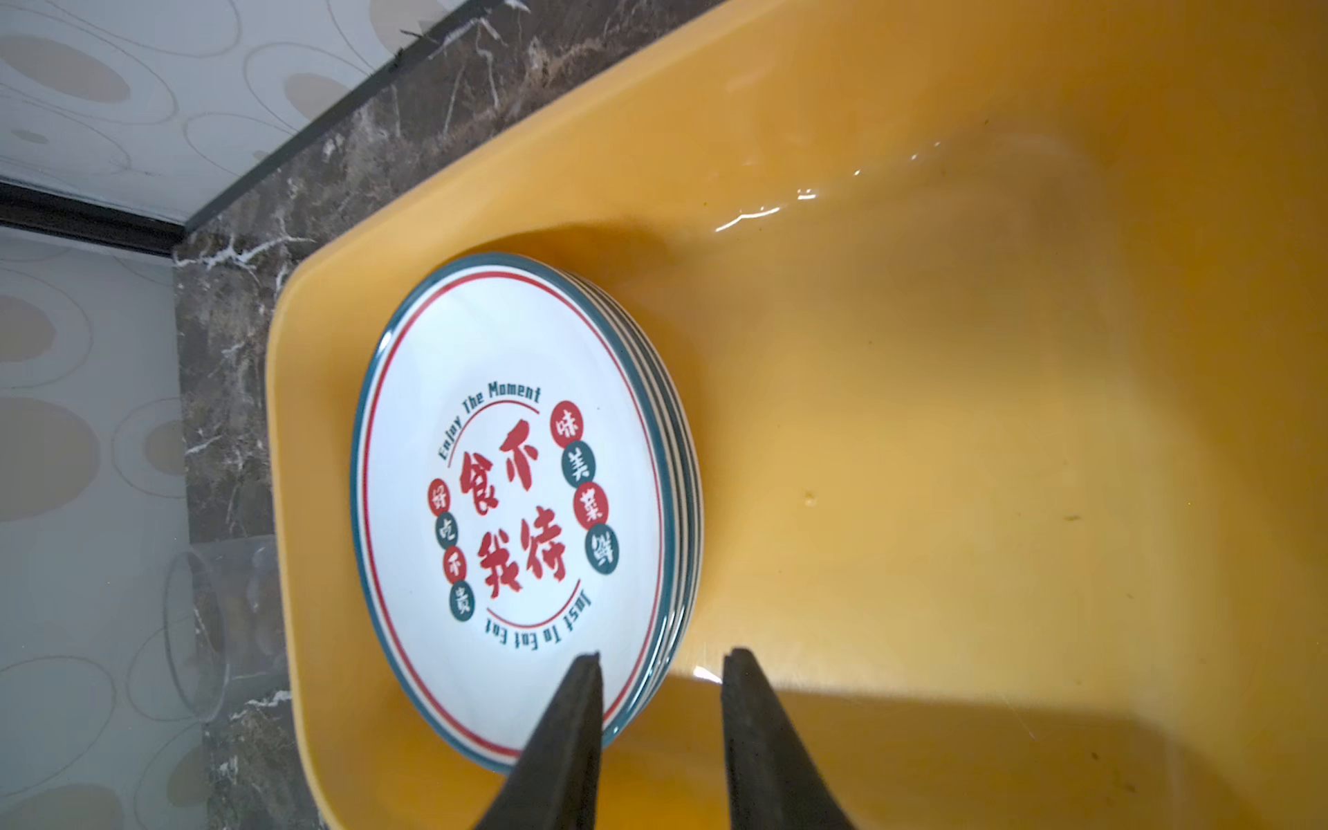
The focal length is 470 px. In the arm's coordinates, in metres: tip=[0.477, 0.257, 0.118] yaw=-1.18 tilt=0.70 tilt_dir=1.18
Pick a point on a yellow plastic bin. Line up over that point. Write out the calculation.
Yellow plastic bin: pixel (993, 341)
Where the gripper would land: (787, 554)
Gap right in the image ≈ 0.065 m
Gap up in the image ≈ 0.071 m
Image right, in the arm's axes = (cos(yaw), sin(yaw)) = (cos(-1.18), sin(-1.18)) = (0.381, -0.925)
Image up, in the arm's axes = (-sin(yaw), cos(yaw)) = (0.925, 0.381)
Move = gap right × image right + gap up × image up = 0.065 × (0.381, -0.925) + 0.071 × (0.925, 0.381) = (0.090, -0.033) m
Target = tip + move = (0.477, 0.257) + (0.090, -0.033) = (0.567, 0.224) m
Distance to move = √(0.090² + (-0.033)²) = 0.096 m
Lined up before moving (within 0.02 m)? 0.096 ≥ 0.02, so no
